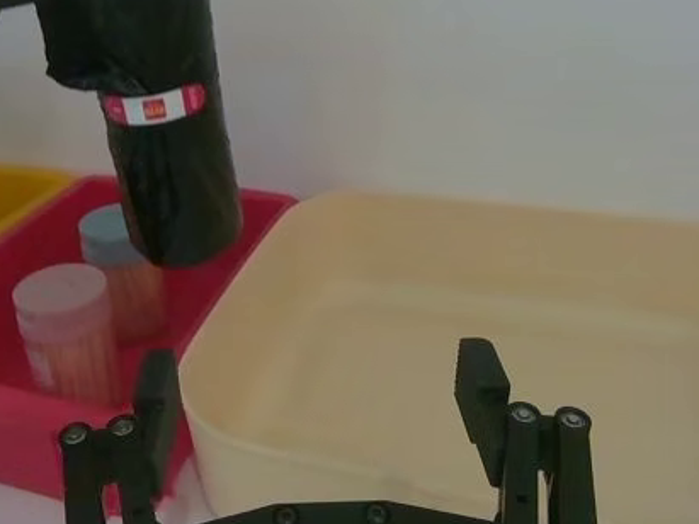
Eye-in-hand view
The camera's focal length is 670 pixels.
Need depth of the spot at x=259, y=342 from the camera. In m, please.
0.407 m

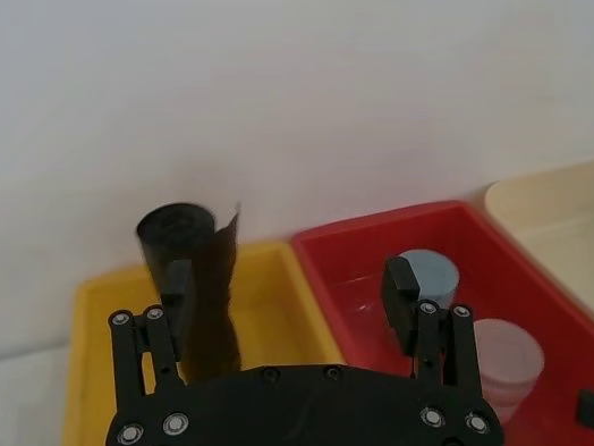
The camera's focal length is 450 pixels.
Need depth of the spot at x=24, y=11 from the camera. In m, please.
0.244 m

